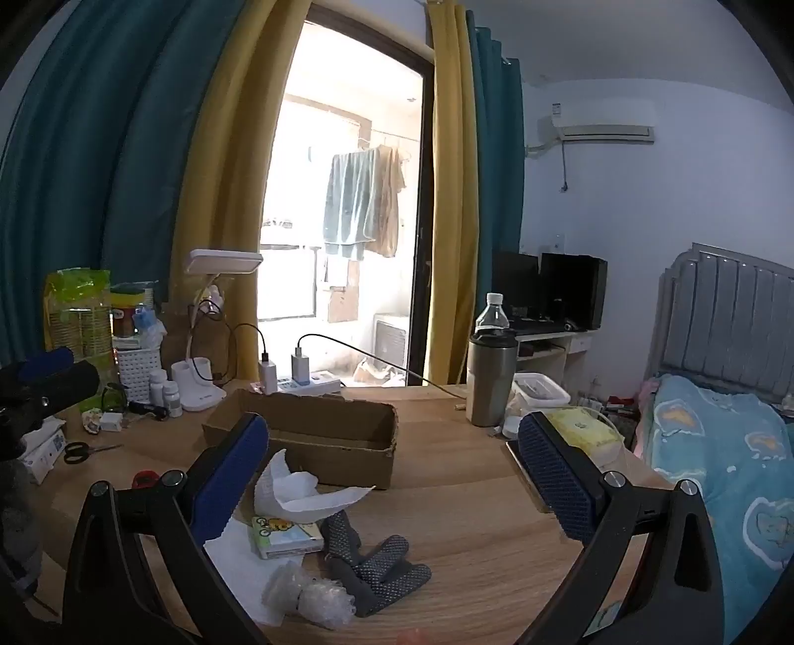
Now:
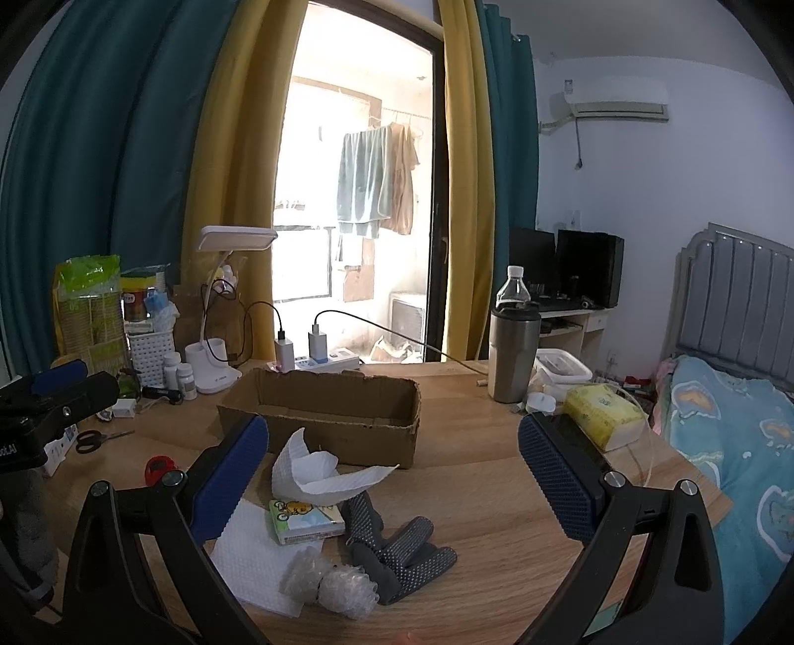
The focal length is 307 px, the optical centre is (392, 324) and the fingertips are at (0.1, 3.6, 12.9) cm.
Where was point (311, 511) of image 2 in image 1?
[291, 528]
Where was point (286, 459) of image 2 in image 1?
[267, 478]
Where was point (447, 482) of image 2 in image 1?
[424, 502]
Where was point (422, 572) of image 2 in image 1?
[397, 587]
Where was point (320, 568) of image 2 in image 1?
[300, 581]
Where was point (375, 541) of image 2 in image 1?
[352, 557]
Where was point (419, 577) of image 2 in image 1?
[394, 591]
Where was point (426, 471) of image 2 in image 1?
[403, 492]
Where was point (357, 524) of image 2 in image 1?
[335, 540]
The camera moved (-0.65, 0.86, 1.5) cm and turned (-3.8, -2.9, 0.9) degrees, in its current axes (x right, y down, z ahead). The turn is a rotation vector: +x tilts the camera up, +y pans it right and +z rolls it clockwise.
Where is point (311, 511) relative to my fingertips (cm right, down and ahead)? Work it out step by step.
In image 1: (291, 528)
Lens distortion: too large to triangulate
Depth ~ 24.1 cm
Right of the camera ~ -7.6 cm
Down from the camera ~ 17.5 cm
From the fingertips = (right, down, depth) - fingertips = (-7.6, 17.5, 24.1) - (0.1, 3.6, 12.9) = (-7.7, 13.9, 11.2) cm
Would closing now pinch that exact spot? no
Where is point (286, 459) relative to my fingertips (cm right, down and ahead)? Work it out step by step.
In image 1: (267, 478)
Lens distortion: too large to triangulate
Depth ~ 25.1 cm
Right of the camera ~ -9.8 cm
Down from the camera ~ 12.4 cm
From the fingertips = (right, down, depth) - fingertips = (-9.8, 12.4, 25.1) - (0.1, 3.6, 12.9) = (-9.9, 8.8, 12.2) cm
Would closing now pinch that exact spot? no
